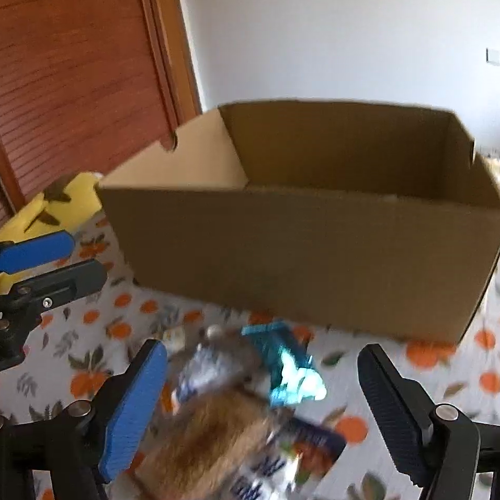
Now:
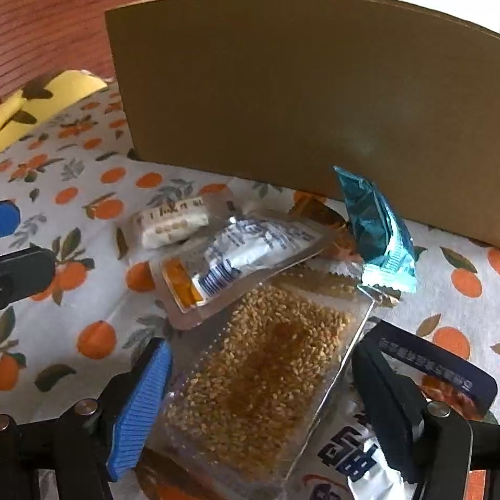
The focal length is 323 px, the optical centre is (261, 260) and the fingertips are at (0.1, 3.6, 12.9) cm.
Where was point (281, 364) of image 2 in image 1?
[209, 444]
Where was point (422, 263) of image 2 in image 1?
[339, 366]
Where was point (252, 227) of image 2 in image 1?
[209, 355]
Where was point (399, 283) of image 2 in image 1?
[294, 401]
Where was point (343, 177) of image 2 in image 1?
[252, 334]
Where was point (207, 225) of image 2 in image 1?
[183, 351]
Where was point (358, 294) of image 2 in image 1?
[264, 409]
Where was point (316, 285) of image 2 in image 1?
[240, 403]
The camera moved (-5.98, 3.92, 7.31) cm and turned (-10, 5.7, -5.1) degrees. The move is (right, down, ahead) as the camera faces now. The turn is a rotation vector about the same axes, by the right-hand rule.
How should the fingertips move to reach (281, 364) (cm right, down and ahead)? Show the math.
In image 1: (209, 444)
Lens distortion: too large to triangulate
Estimated depth ≈ 10.1 cm
Right of the camera ≈ 0.6 cm
Down from the camera ≈ 3.4 cm
From the fingertips = (right, down, depth) − fingertips = (0.6, 3.4, 10.1) − (0.1, 3.6, 12.9) = (0.5, -0.2, -2.8) cm
Would the fingertips close on that exact spot? maybe
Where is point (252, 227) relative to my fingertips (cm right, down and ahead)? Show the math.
In image 1: (209, 355)
Lens distortion: small
Corrected for the turn = (209, 355) rotated by (10, -5.7, 5.1) degrees = (172, 291)
Shift in x = 172 − 252 = -80 px
Pixels from centre = 172 − 261 = -89 px
Depth = (focal length × move right − pixels from centre × move ahead) ÷ shift = (323 × (-5.98) − (-89) × 7.31) ÷ (-80) = (-1931.54 − (-650.59)) ÷ (-80) = -1280.95 ÷ (-80) = 16.0 cm
Right of the camera = (x − centre x) × depth ÷ focal length = (252 − 261) × 16.0 ÷ 323 = -0.4 cm
Down from the camera = (y − centre y) × depth ÷ focal length = (227 − 260) × 16.0 ÷ 323 = -1.6 cm
From the fingertips = (right, down, depth) − fingertips = (-0.4, -1.6, 16.0) − (0.1, 3.6, 12.9) = (-0.5, -5.2, 3.1) cm
Would the fingertips close on that exact spot? no
